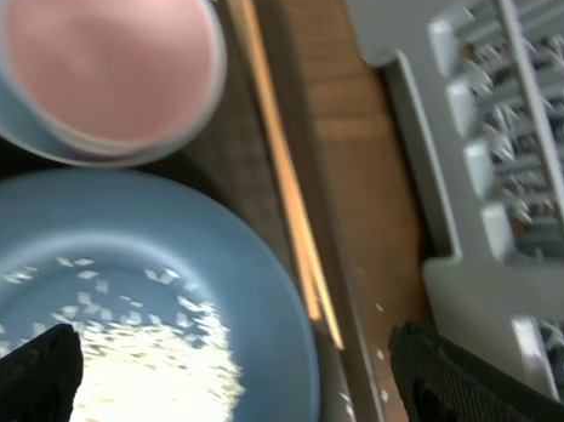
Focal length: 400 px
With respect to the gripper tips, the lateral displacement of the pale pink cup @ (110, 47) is 4 cm left.
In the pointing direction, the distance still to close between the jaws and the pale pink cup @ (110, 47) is 8 cm.
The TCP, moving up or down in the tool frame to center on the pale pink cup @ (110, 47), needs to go 6 cm up.
